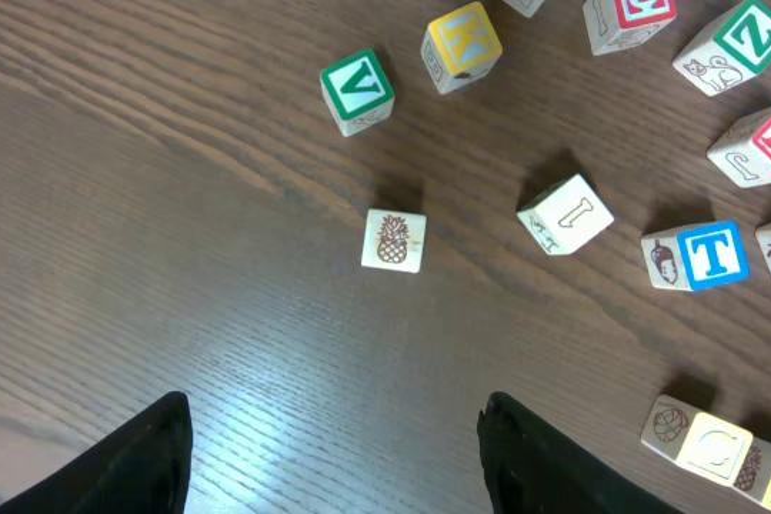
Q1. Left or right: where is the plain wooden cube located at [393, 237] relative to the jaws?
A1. Right.

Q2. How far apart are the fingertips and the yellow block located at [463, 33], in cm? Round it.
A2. 22 centimeters.

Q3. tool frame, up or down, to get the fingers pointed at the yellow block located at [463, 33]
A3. Up.

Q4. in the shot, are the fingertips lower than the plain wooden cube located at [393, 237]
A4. Yes.

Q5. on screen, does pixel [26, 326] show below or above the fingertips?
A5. Above.

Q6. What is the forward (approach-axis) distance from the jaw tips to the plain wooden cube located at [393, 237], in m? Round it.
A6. 0.15 meters.

